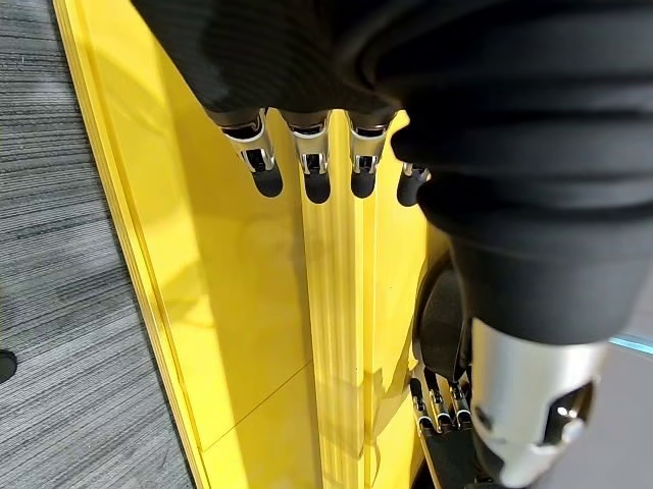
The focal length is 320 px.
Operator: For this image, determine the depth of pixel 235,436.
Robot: 21.2 in
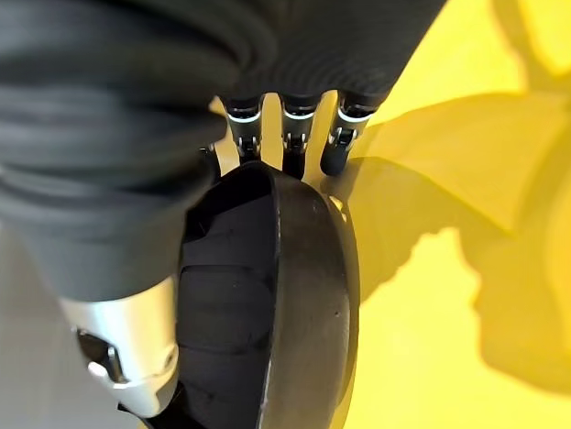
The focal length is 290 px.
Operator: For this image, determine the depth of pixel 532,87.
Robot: 4.2 in
